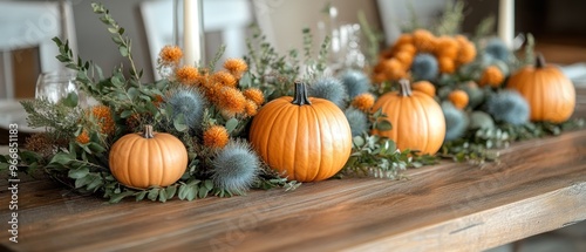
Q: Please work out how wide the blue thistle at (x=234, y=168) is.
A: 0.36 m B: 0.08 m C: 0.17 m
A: B: 0.08 m
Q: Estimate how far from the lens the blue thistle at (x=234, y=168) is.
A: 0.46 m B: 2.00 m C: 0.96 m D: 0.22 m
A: B: 2.00 m
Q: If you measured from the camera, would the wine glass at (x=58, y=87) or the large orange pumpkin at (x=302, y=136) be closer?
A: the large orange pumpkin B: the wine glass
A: A: the large orange pumpkin
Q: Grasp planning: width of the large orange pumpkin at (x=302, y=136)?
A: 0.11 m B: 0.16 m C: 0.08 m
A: B: 0.16 m
